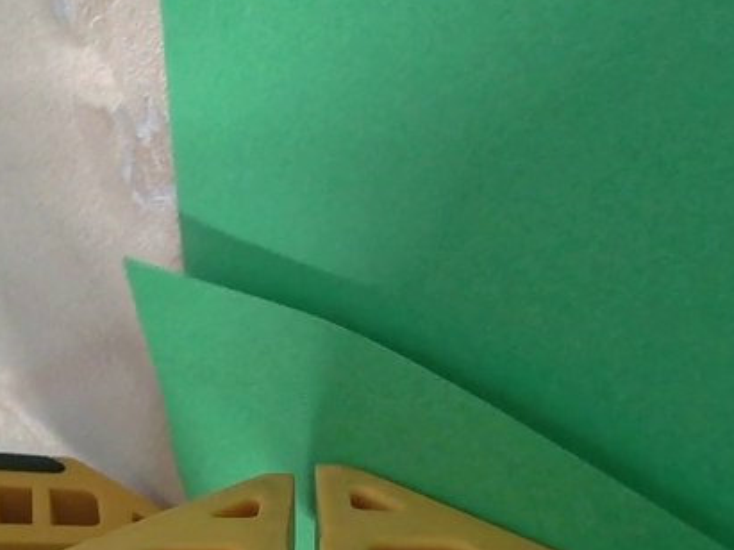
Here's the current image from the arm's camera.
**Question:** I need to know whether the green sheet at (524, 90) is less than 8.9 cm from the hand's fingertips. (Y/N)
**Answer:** Y

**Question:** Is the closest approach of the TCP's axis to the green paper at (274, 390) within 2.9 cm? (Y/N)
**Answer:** Y

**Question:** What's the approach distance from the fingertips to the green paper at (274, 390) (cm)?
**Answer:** 0.7 cm

